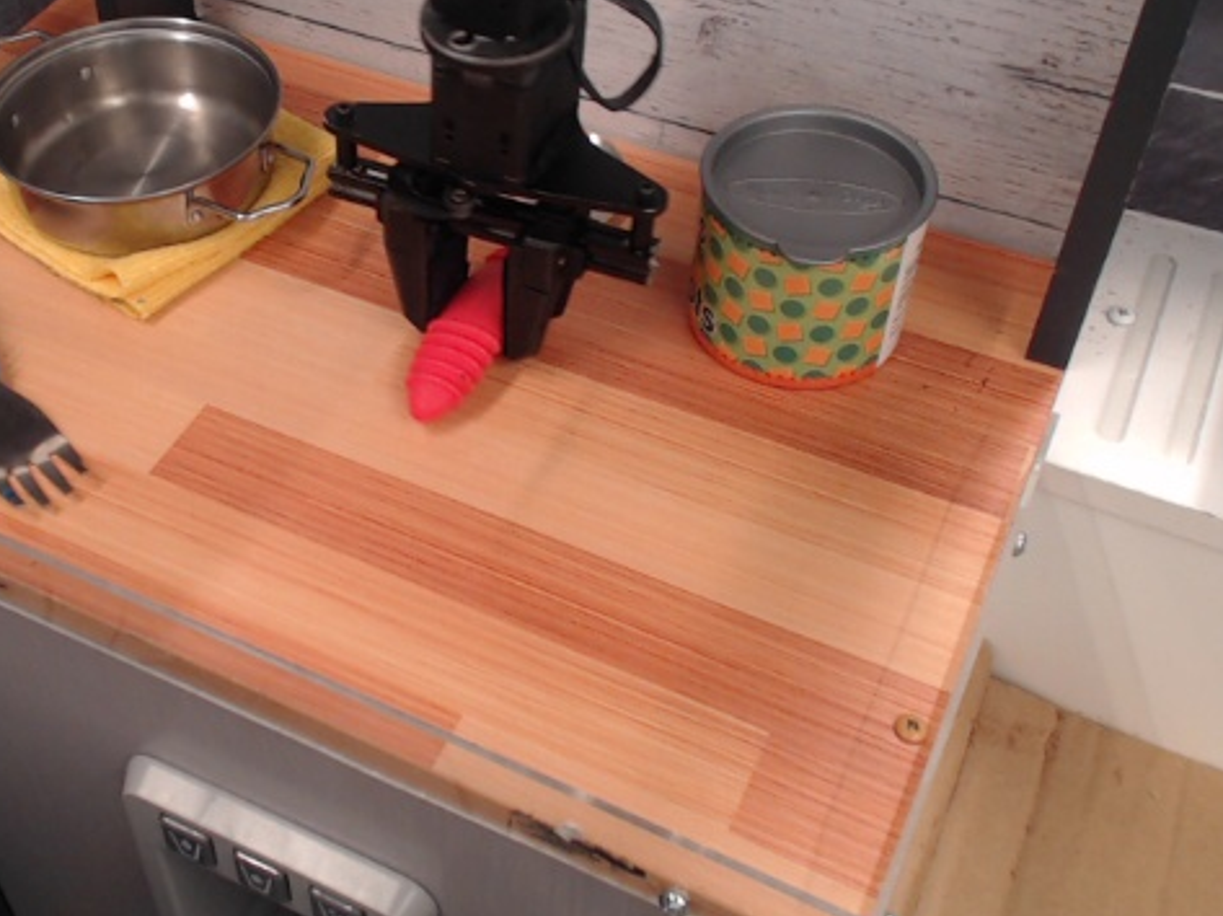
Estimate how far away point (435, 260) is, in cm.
47.1
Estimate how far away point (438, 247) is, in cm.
47.0
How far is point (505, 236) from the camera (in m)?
0.46
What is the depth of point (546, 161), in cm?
44.1
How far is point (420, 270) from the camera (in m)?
0.47
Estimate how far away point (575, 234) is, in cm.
44.6
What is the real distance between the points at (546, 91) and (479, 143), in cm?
2.3
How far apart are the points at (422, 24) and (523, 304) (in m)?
0.09
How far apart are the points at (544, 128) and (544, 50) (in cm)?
3.6
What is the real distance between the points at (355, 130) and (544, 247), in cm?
6.4
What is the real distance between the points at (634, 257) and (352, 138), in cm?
8.8
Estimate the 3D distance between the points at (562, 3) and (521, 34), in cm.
1.4
